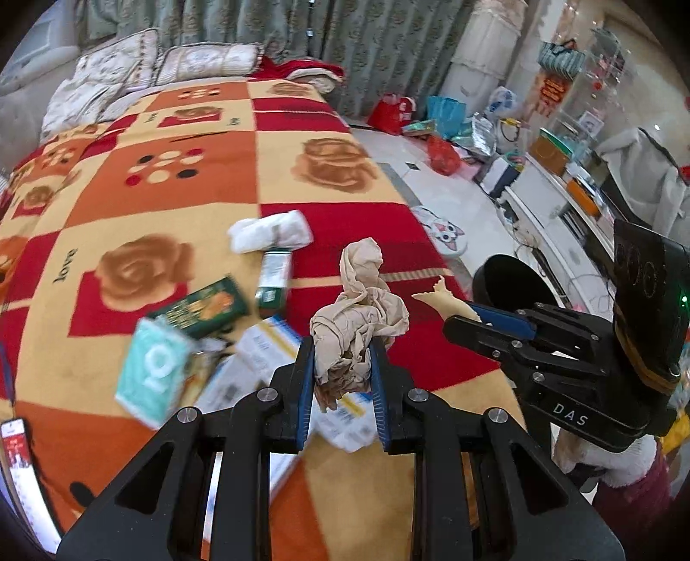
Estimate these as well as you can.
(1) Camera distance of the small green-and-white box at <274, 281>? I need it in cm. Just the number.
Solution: 23.5
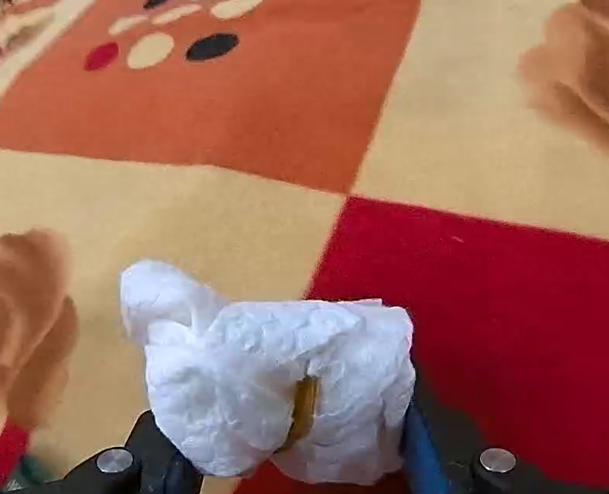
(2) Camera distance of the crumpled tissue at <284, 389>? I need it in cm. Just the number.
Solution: 8.4
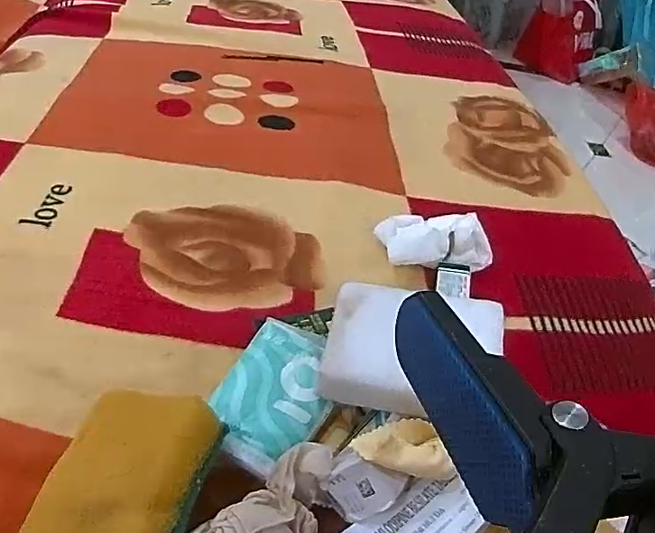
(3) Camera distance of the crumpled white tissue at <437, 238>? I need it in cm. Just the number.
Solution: 38.5
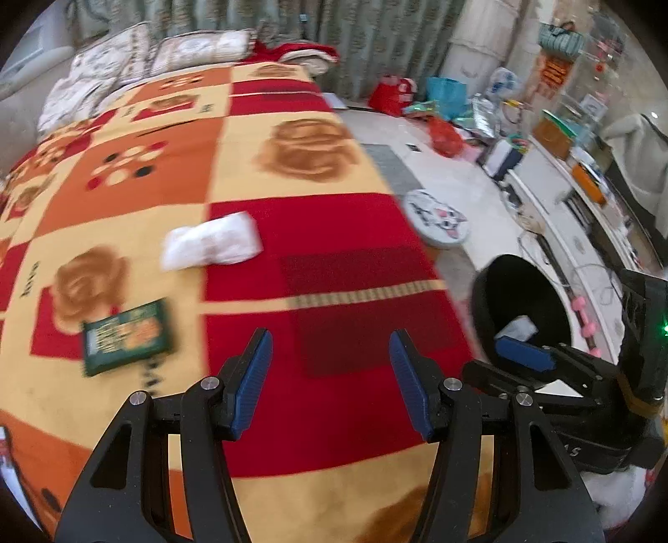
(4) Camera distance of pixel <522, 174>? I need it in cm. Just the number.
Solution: 125.5
